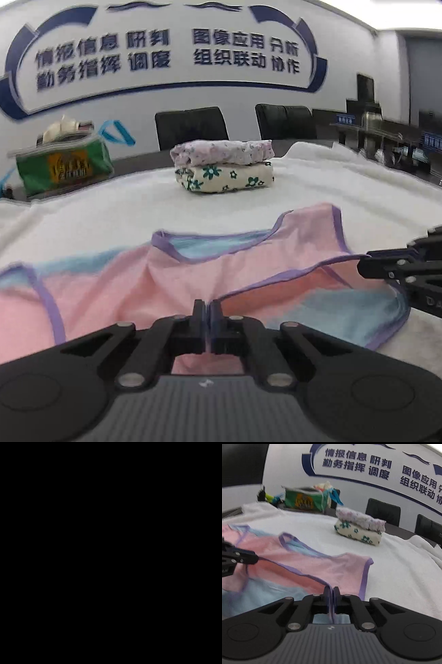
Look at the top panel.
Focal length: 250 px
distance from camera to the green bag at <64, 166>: 23 in
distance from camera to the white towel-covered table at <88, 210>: 17 in
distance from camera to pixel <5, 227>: 13 in
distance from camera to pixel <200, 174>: 17 in
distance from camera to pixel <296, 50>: 103 in
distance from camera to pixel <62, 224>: 15 in
